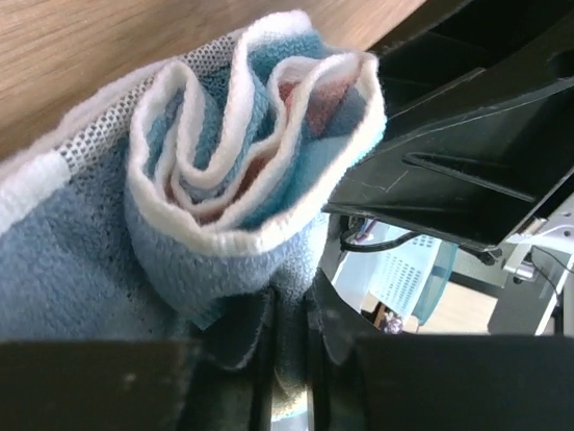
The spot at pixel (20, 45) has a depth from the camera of 7 cm.
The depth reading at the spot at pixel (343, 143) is 10 cm.
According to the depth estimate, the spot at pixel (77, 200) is 9 cm from the camera.
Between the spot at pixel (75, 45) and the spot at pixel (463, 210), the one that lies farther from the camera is the spot at pixel (463, 210).
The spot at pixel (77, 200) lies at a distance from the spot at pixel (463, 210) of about 13 cm.
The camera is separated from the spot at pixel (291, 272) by 11 cm.
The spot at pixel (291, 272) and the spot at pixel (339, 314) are 2 cm apart.
